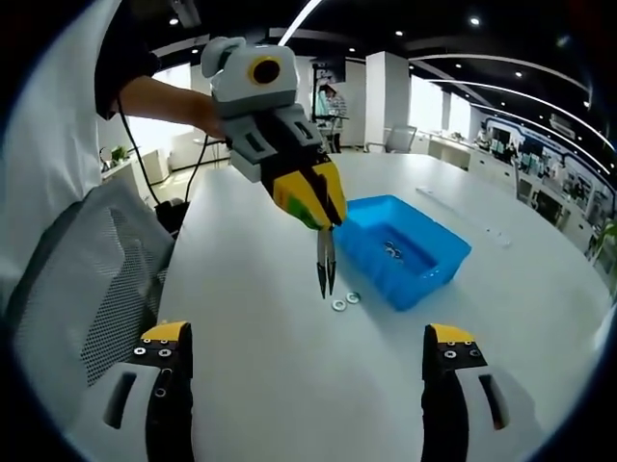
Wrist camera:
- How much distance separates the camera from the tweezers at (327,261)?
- 16.0 cm
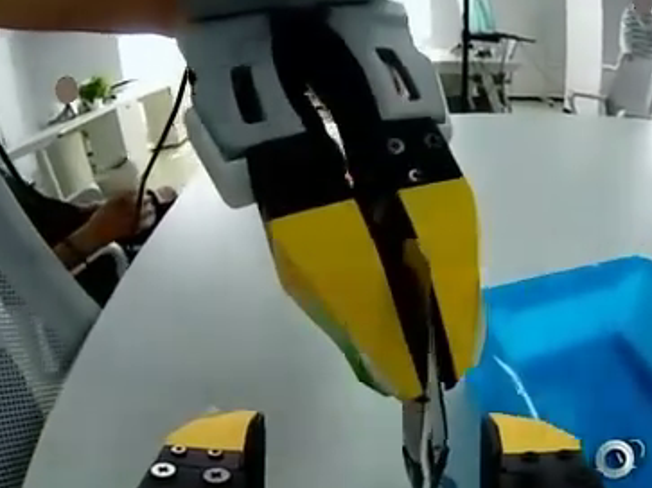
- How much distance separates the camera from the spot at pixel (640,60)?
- 157.0 cm
